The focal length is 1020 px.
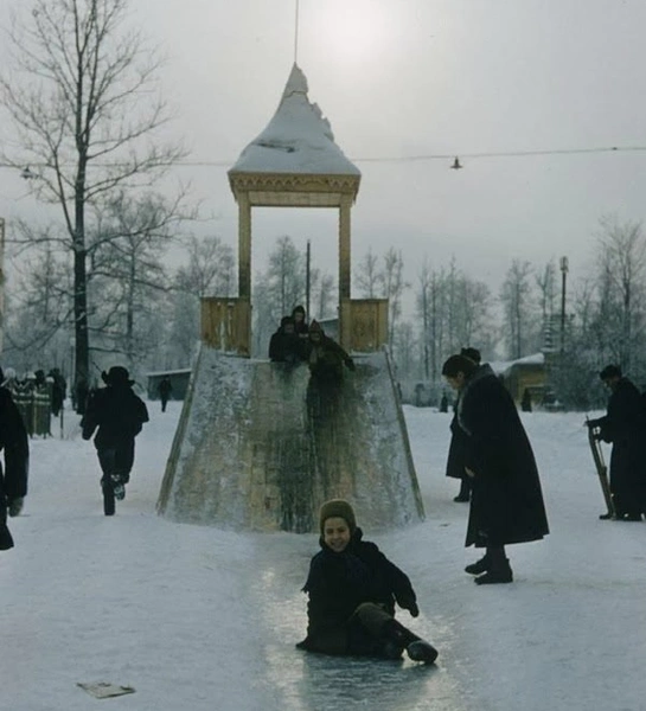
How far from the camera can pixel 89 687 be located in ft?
16.5

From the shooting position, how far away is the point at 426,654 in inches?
225

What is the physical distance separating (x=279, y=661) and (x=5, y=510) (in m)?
1.83

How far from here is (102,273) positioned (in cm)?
2773

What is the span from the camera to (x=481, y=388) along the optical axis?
781 cm

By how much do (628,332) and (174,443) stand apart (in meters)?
37.4

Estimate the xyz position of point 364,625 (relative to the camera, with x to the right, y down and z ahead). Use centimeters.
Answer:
(24, 157, 593)

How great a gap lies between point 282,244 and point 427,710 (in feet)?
235

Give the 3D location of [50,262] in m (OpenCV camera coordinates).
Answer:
(-8.92, -3.04, 33.41)

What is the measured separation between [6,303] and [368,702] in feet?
146

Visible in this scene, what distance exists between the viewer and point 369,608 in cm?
596

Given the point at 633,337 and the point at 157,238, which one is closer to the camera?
the point at 157,238

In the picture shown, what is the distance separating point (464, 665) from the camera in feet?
18.8

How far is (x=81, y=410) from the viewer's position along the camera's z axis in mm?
28859

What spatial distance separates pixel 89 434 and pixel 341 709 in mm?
6859

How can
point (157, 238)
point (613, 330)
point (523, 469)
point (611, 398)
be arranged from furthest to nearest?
1. point (613, 330)
2. point (157, 238)
3. point (611, 398)
4. point (523, 469)

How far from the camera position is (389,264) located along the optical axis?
79.8m

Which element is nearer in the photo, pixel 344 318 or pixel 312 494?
pixel 312 494

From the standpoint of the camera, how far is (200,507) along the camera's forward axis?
37.3ft

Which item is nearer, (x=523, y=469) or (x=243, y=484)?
(x=523, y=469)

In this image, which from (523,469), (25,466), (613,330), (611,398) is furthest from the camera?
(613,330)

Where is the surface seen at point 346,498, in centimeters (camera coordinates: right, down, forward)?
(27, 163, 1166)

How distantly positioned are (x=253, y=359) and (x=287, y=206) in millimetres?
3634
